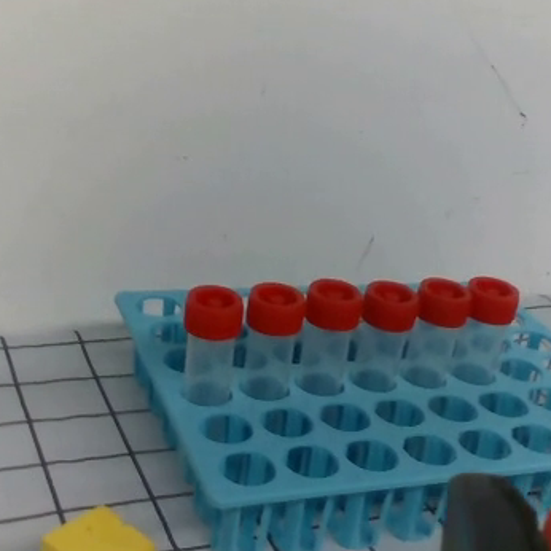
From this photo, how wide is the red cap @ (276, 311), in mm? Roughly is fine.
Probably around 30 mm.

